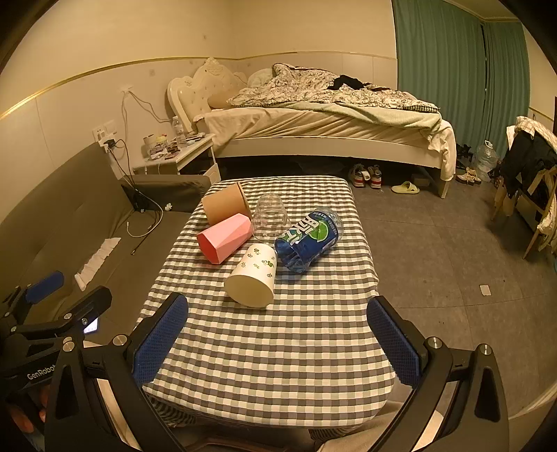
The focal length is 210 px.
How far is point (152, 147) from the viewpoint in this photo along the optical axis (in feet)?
3.56

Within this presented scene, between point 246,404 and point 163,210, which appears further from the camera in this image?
point 163,210

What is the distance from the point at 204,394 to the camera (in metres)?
0.21

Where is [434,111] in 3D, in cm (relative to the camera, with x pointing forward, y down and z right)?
(98.6, -83.4, 106.7)

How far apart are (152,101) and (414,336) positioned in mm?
1715

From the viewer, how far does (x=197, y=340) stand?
0.890ft

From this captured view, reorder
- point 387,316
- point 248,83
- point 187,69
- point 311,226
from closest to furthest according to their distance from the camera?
point 387,316 → point 311,226 → point 187,69 → point 248,83

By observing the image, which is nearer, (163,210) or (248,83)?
(163,210)

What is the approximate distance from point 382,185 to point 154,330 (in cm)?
172.7

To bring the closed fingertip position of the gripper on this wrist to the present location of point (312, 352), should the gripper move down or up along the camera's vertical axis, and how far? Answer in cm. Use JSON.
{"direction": "down", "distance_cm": 12.0}

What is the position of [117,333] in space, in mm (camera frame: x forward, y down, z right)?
(468, 309, -497)

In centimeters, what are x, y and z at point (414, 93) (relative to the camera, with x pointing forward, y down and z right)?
(196.3, -185.9, 180.3)

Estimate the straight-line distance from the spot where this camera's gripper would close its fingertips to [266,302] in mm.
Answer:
178

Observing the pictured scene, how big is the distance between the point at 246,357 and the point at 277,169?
168.3cm

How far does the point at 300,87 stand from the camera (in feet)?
4.96

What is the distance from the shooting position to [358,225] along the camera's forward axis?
42.8 centimetres

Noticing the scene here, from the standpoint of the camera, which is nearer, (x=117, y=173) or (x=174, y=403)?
(x=174, y=403)

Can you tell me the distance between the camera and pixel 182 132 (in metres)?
1.10

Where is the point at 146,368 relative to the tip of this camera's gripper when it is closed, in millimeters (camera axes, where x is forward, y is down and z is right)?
(-70, 16, -52)

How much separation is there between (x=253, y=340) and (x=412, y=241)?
1120 millimetres

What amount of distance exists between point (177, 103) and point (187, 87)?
20.6 centimetres

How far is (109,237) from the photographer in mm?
820

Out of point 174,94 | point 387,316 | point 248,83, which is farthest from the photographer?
point 248,83

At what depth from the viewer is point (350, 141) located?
1.28 m

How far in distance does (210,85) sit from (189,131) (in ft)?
2.04

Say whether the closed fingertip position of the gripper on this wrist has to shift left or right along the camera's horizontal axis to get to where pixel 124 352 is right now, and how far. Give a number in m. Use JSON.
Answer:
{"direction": "left", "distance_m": 0.058}

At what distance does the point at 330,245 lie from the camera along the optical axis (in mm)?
355
